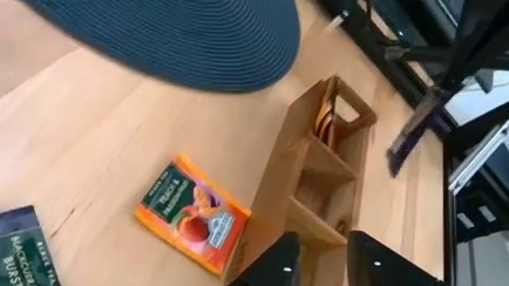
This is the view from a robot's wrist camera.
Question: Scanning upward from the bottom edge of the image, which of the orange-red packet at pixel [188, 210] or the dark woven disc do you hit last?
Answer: the dark woven disc

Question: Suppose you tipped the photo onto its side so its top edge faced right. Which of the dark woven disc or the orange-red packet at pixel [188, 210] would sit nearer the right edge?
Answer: the dark woven disc

